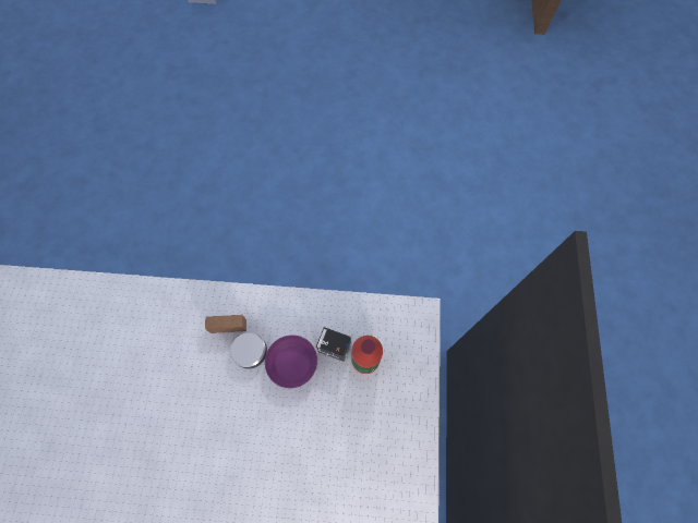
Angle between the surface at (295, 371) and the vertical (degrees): 90
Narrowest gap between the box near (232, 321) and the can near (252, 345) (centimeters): 0.9
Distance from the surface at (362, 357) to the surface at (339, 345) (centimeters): 8.7
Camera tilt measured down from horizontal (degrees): 68
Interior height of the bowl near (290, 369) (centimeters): 3.0
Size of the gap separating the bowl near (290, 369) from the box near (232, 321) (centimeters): 8.1
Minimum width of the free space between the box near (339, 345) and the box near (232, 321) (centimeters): 18.6
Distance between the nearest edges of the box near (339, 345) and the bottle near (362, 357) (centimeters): 1.3
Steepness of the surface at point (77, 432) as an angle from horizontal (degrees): 0
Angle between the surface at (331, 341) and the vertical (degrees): 90
